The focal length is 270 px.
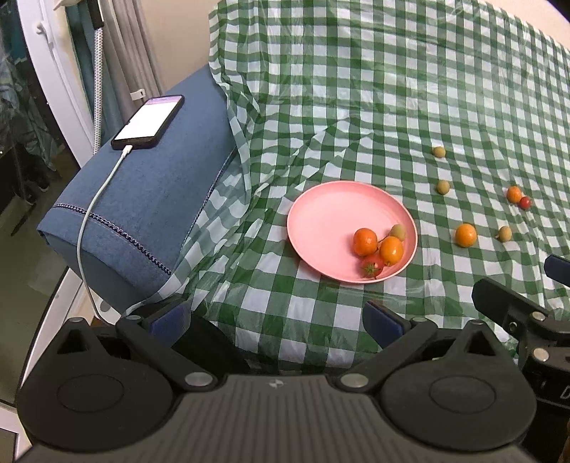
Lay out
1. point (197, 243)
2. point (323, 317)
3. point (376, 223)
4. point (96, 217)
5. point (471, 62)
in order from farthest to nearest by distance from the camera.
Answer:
point (471, 62), point (376, 223), point (197, 243), point (323, 317), point (96, 217)

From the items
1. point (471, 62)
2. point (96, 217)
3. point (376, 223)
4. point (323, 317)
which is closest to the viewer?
point (96, 217)

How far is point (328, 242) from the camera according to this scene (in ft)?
1.268

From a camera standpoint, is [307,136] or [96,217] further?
[307,136]

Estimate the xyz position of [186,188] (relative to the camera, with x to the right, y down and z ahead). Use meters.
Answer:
(-0.131, -0.070, 0.358)

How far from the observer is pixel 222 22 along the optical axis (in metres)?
0.508

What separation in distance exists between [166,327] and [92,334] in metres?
0.039

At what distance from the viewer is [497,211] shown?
1.318 ft

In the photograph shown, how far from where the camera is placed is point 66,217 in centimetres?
23.8

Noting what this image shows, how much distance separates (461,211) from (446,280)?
172mm

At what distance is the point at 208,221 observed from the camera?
0.395 m

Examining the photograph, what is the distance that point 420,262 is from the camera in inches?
13.95

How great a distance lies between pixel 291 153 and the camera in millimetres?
533

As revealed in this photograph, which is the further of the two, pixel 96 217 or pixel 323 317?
pixel 323 317

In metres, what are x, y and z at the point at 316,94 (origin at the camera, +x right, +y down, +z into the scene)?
(0.096, -0.362, 0.596)

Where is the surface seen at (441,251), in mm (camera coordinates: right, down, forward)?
(259, 21, 361)

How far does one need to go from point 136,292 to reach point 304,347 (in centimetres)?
21.2

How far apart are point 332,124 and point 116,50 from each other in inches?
27.11

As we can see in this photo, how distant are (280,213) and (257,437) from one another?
39.9 cm

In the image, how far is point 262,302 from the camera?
337mm

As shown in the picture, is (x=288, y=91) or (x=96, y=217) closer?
(x=96, y=217)

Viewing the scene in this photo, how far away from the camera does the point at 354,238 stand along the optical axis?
0.364 metres

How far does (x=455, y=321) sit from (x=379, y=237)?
0.172m
